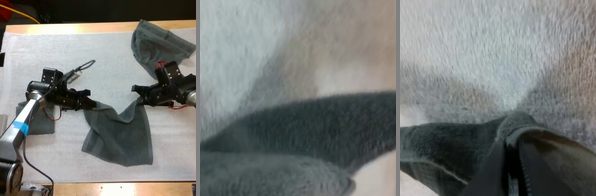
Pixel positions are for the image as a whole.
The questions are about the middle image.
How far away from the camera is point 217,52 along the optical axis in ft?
0.732

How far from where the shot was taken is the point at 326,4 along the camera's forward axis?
0.314 m

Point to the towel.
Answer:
(263, 190)

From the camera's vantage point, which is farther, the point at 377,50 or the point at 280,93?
the point at 377,50

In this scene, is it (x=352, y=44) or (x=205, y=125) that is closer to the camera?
(x=205, y=125)

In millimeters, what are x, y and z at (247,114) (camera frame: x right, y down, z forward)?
(-33, 11, 257)

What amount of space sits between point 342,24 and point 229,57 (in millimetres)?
143

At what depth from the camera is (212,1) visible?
21.3 centimetres

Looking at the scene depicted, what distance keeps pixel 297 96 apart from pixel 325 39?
0.181ft

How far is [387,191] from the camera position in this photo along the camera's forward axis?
1.762 feet

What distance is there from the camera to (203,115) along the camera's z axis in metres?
0.224

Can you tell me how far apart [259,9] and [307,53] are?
7.0 centimetres

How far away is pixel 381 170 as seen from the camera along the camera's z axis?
0.503 metres

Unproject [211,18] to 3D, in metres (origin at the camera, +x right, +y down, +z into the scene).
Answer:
(-0.048, -0.044, 0.215)

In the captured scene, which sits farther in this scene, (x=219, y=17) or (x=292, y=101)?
(x=292, y=101)

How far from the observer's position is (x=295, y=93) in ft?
0.994

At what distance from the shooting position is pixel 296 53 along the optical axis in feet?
0.963

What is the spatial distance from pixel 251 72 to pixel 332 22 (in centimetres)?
10.6
